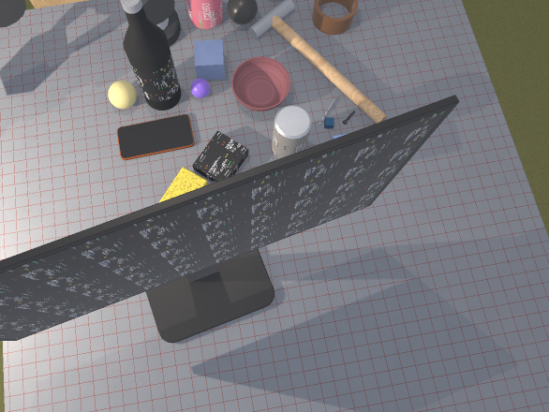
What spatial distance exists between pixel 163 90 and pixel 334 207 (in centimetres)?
43.0

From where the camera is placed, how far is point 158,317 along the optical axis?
89.1 cm

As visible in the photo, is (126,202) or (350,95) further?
(350,95)

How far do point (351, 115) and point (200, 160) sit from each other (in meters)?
0.322

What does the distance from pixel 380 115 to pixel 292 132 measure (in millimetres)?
223

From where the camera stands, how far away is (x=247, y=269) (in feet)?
3.026

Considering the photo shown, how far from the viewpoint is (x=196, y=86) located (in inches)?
38.84

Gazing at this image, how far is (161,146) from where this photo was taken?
0.981 meters

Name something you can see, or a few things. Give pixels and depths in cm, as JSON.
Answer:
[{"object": "can", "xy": [290, 130], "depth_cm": 87.9}, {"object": "hammer", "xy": [314, 57], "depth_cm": 103.2}, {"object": "ball", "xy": [200, 88], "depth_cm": 98.7}]

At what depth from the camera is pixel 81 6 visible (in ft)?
3.508

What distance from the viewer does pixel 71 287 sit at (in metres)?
0.564

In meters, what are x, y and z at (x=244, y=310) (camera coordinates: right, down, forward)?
(-0.055, 0.187, 0.902)

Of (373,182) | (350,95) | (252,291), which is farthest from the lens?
(350,95)

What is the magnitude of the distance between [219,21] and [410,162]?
0.501 metres

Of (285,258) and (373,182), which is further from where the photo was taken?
(285,258)

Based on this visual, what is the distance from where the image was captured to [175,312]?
89.5 centimetres

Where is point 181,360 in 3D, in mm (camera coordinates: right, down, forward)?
(-165, 274, 883)

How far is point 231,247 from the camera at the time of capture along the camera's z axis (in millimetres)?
705
